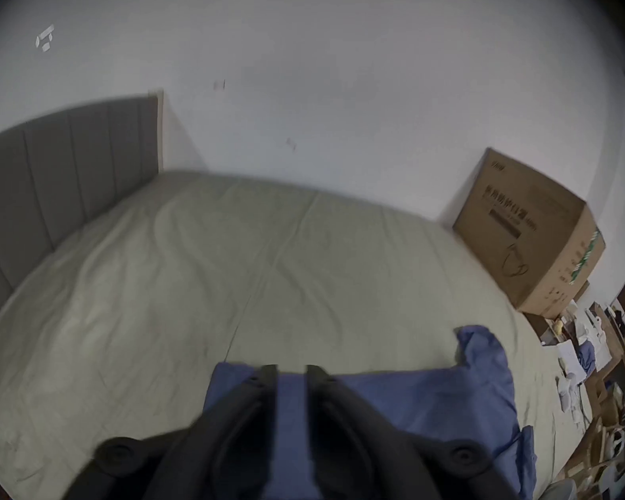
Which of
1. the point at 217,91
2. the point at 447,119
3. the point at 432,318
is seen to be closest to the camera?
the point at 432,318

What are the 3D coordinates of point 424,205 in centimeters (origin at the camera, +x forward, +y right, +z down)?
(105.5, 57.1, -23.0)

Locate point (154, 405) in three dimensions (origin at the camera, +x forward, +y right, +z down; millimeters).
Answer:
(186, -194, 191)

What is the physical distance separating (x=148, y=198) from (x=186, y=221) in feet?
0.790

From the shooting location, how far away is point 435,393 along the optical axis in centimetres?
29.1

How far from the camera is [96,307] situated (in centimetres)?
25.8

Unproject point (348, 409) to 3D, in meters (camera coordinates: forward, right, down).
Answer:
(0.065, 0.014, 0.054)

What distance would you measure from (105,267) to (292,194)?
0.656 metres

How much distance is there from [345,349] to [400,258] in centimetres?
38.4

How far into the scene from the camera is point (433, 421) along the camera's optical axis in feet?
0.812

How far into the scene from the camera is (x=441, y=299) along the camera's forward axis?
1.715 feet

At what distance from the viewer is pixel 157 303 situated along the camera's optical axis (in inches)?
12.24

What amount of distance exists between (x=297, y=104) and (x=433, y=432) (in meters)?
1.042

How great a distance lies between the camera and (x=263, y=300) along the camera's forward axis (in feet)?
1.258

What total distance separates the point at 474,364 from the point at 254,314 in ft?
1.480

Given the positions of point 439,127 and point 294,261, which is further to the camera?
point 439,127

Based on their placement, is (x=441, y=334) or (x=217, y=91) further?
(x=217, y=91)

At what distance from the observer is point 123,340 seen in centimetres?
23.7

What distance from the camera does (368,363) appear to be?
0.328 m

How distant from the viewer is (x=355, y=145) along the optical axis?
89.3 cm

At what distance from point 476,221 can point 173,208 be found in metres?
1.275

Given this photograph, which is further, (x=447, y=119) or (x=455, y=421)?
(x=447, y=119)

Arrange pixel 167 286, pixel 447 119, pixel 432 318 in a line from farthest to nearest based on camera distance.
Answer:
pixel 447 119, pixel 432 318, pixel 167 286
